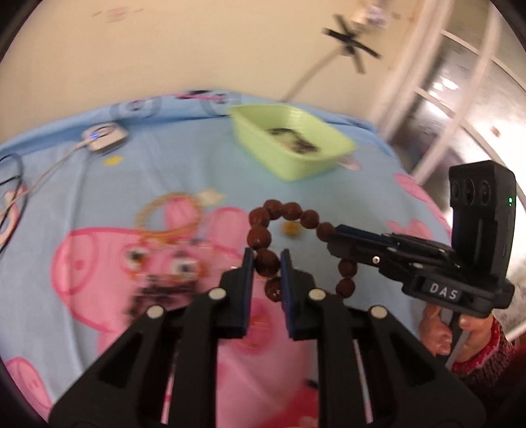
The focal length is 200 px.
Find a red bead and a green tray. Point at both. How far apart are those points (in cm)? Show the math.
Red bead: pixel (258, 216), depth ~ 13.7 cm
Green tray: pixel (289, 140), depth ~ 36.3 cm
Gap in the image plane ~ 14.2 cm
Depth gap = 36.3 - 13.7 = 22.6 cm
Distance = sqrt(gap in the image plane**2 + depth gap**2) = sqrt(14.2**2 + 22.6**2) = 26.7 cm
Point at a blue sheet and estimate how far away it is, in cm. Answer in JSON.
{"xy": [181, 146], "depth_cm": 26.7}
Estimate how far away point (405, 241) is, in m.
0.15
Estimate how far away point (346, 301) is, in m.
0.18
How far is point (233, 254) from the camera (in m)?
0.18
